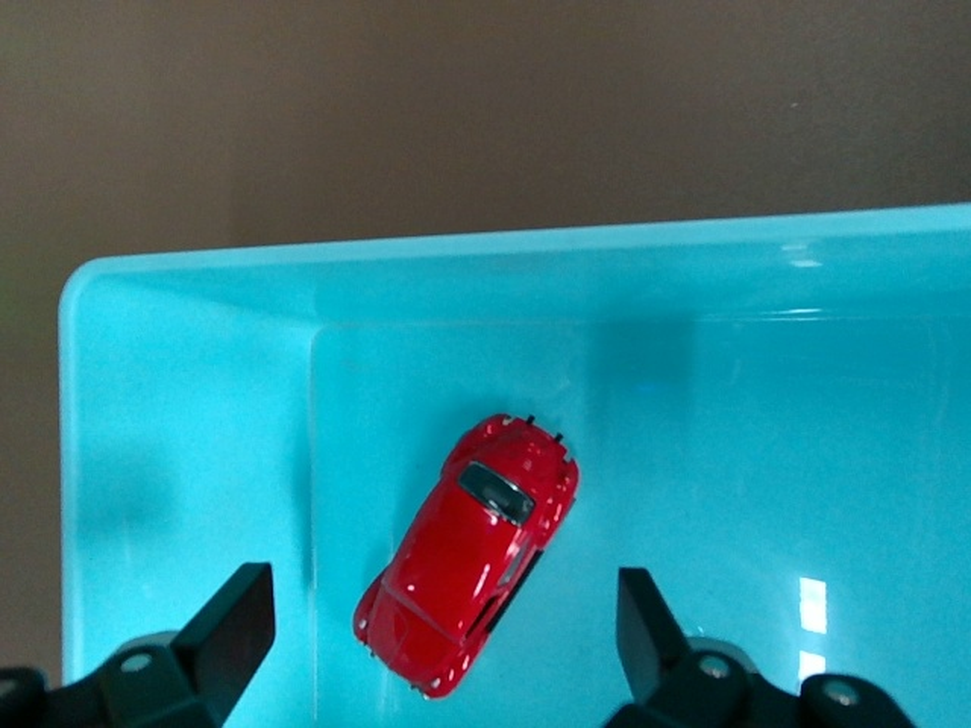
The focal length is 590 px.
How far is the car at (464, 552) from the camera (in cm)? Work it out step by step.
Physical size ~ 9.3 cm
Edge pixels: (391, 669), (542, 430)
Size in pixels = sqrt((542 - 391)**2 + (669 - 430)**2) = 283 px
Distance = focal length * physical size / size in pixels = 590 * 9.3 / 283 = 19.4 cm
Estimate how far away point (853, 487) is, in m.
0.196
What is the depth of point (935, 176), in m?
0.193
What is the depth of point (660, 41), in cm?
21.5
